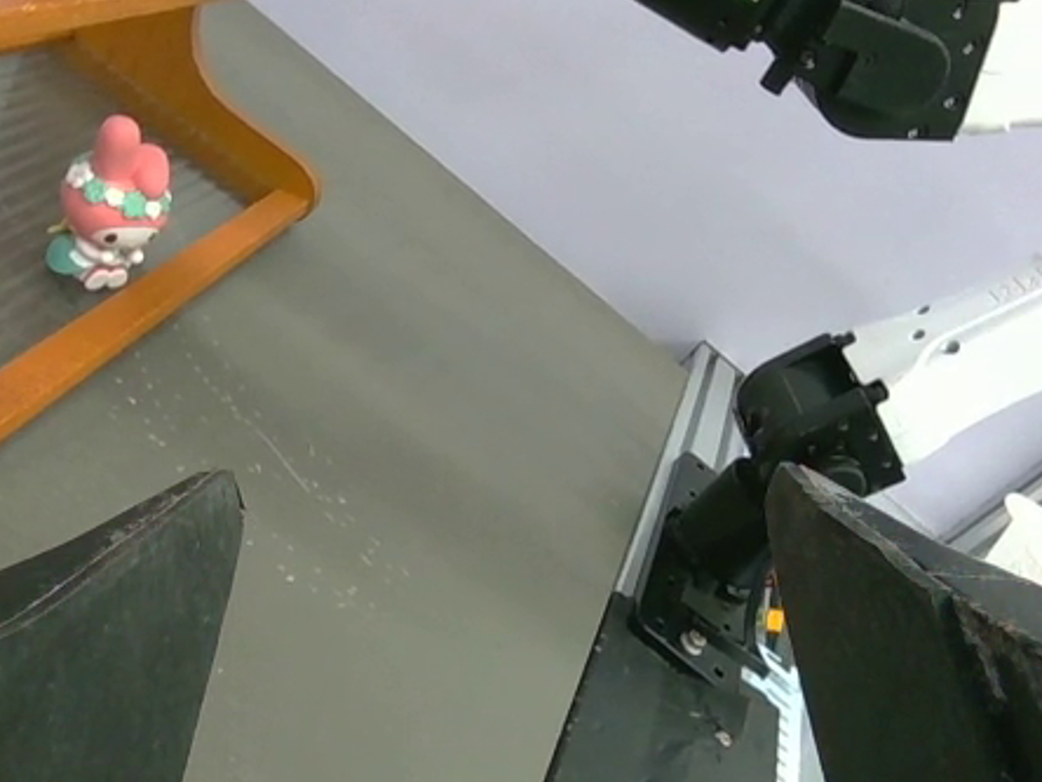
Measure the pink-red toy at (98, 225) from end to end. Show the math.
True size ≈ 6.8 cm
Edges: (68, 275), (150, 143)
Size in pixels = √((150 − 68)² + (275 − 143)²) = 155 px
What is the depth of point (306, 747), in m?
0.33
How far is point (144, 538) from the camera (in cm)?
11.2
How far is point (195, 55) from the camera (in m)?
0.52
